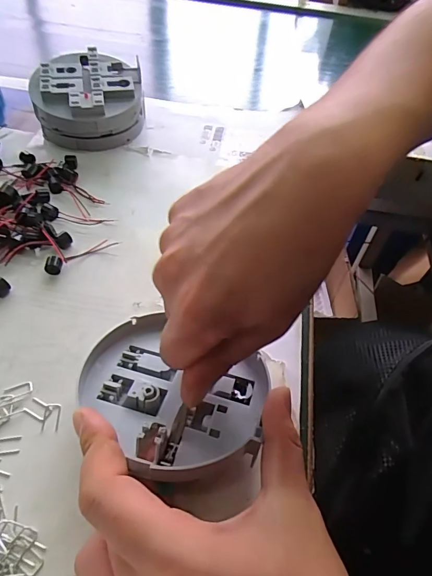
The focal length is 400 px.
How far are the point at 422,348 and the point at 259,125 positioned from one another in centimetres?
29.0

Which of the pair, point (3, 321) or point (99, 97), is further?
point (99, 97)

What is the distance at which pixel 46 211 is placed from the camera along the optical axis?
0.33m

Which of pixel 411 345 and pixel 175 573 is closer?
pixel 175 573

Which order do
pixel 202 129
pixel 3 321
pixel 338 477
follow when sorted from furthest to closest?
pixel 202 129, pixel 338 477, pixel 3 321

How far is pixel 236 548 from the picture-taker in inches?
5.73

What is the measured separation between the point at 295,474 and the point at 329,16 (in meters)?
0.82

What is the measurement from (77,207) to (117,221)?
0.04 m

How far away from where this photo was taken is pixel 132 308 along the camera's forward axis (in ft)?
0.94

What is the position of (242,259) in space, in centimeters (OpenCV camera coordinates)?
(1.1, -1.3, 17.4)

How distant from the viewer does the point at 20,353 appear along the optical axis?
0.26 meters

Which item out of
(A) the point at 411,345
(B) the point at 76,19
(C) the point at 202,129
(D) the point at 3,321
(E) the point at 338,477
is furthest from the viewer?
(B) the point at 76,19

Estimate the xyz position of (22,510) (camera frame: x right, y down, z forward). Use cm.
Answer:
(-9.9, 11.4, 20.5)

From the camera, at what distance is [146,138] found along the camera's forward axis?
419 mm

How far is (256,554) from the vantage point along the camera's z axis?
14.7 centimetres

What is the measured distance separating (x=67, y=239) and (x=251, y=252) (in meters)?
0.19

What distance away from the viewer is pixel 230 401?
22.8 centimetres

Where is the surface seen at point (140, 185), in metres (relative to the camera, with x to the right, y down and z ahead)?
(-0.070, -0.096, 0.375)

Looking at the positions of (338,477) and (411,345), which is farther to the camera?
(411,345)

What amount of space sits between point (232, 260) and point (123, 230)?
183 mm

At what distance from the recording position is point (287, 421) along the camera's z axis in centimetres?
20.3

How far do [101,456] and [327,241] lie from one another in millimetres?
133

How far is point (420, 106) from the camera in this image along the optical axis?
0.19m
